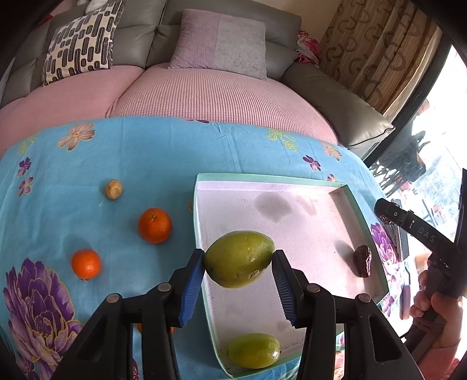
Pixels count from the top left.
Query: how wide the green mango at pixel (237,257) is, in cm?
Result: Looks like 4.4 centimeters.
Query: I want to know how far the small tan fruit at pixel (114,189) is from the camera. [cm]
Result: Roughly 18.4 centimeters from the viewpoint.
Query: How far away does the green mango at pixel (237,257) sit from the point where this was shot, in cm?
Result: 10.5 centimeters or so.
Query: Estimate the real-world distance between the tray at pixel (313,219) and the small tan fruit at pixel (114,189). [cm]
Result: Somewhere around 29.3 centimeters.
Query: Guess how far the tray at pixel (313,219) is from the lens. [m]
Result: 0.271 meters.
